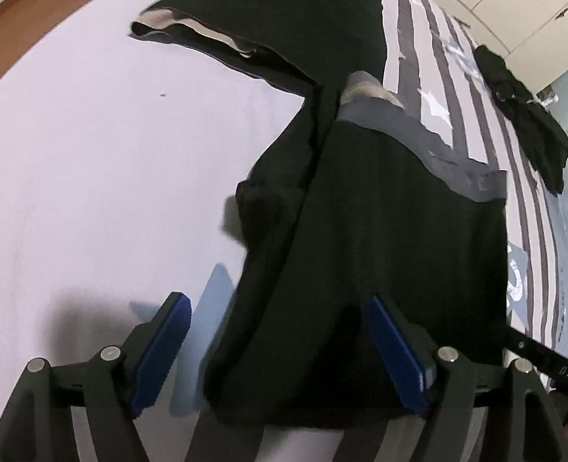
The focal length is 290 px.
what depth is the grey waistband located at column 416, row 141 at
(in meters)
about 0.189 m
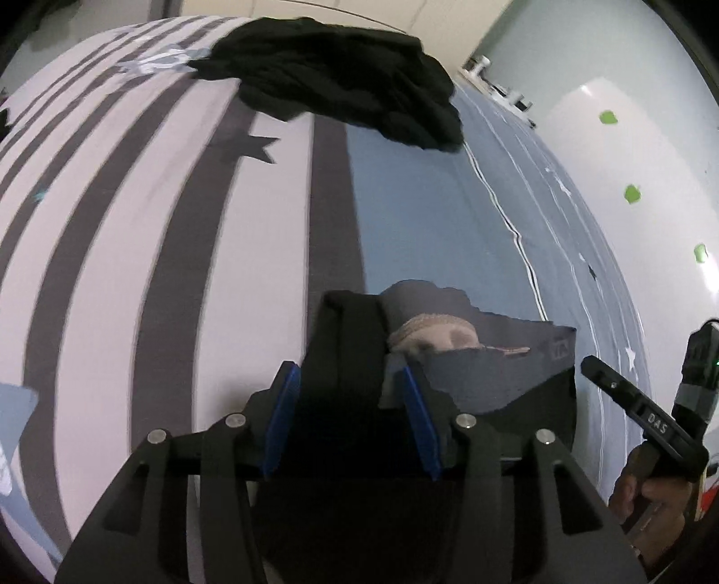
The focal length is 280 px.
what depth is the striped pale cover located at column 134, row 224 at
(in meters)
about 0.135 m
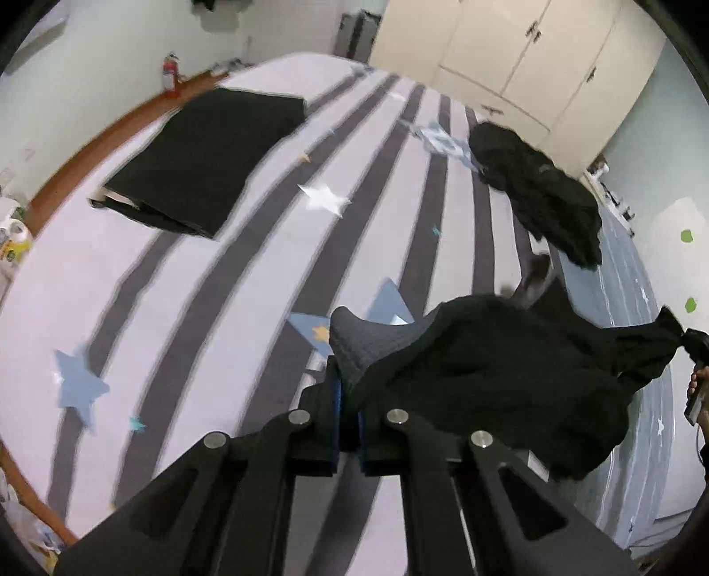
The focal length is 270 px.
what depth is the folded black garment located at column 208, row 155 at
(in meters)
about 0.362 m
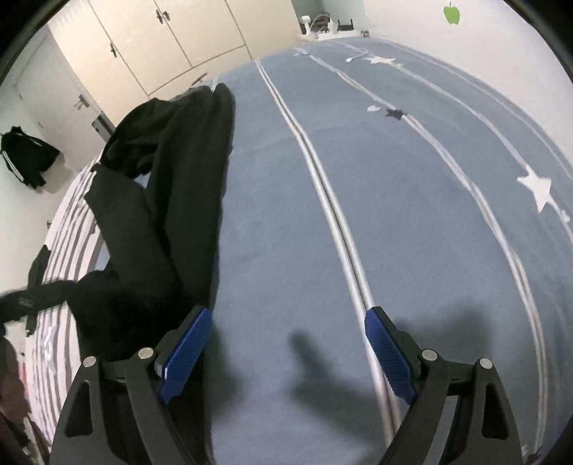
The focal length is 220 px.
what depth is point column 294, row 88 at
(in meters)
about 0.390 m
